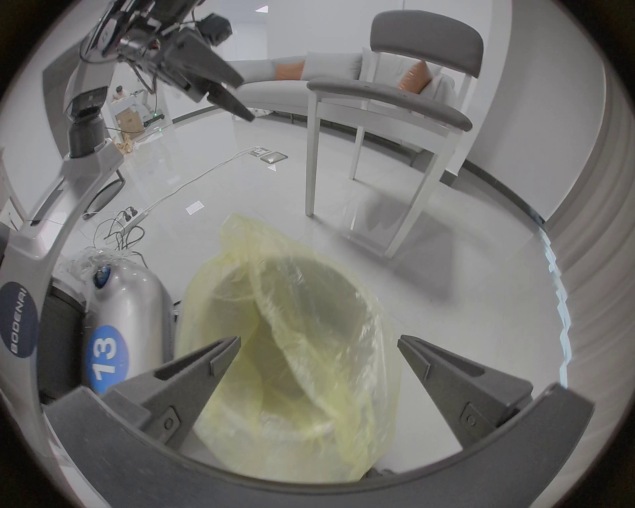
[INFO] camera range to the spot at <202, 238>: 56 centimeters
[INFO] the spot at <199, 116> vs the spot at <449, 238> depth delta: 147 centimeters
[INFO] depth order the spot at <427, 194> vs the spot at <177, 202> - farther: the spot at <177, 202>
[INFO] nearer item, the spot at <359, 289> vs the spot at <459, 286>: the spot at <359, 289>
[INFO] est. distance the spot at <459, 286> to the spot at <359, 289>: 53 centimeters
[INFO] point-to-point distance the spot at <202, 238>–the spot at <449, 238>: 100 centimeters
[INFO] the spot at <199, 116> to the spot at <177, 202> dist: 292 centimeters
